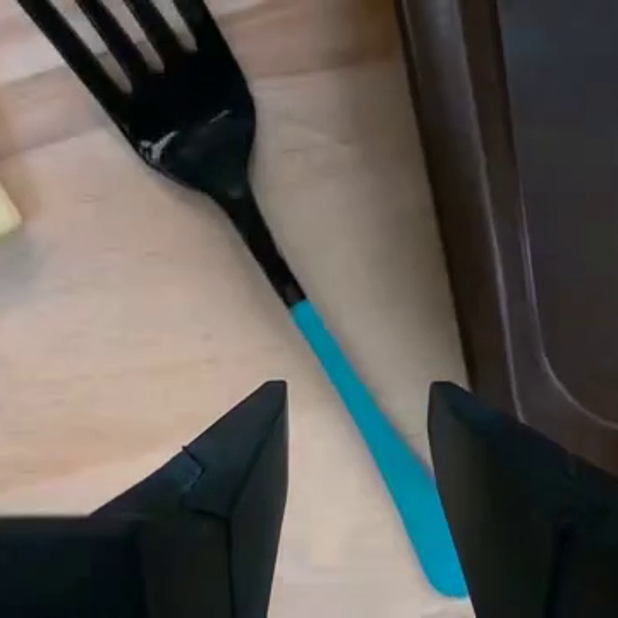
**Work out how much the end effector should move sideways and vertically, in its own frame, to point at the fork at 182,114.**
The gripper should go 35 millimeters to the left and 55 millimeters up.

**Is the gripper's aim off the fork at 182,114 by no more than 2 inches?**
No.

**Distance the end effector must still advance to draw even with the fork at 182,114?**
I'd say 16 millimeters.

